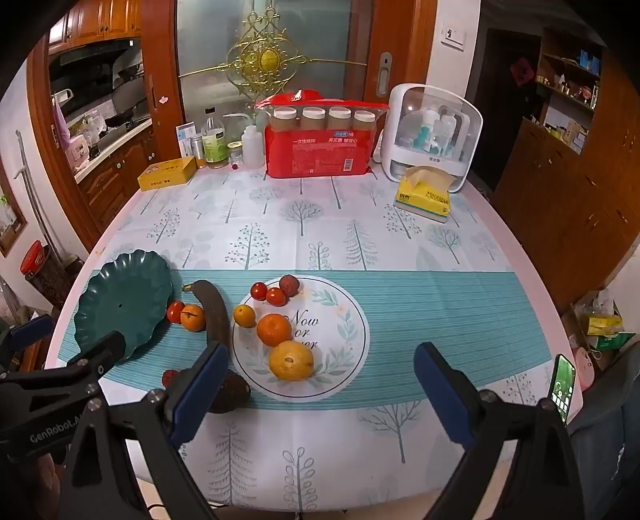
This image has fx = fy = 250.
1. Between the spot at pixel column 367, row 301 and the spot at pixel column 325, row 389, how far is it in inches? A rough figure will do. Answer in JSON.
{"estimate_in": 6}
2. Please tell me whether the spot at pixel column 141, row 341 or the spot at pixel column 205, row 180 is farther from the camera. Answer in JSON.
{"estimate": "spot at pixel column 205, row 180"}
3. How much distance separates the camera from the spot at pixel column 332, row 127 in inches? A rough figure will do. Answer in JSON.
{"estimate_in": 20}
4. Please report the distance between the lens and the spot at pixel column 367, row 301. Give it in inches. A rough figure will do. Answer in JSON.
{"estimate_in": 15}
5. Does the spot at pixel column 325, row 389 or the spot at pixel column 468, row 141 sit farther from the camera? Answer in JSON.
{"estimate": "spot at pixel column 468, row 141"}
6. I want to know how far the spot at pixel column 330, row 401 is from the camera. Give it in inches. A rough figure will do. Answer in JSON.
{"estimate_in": 11}
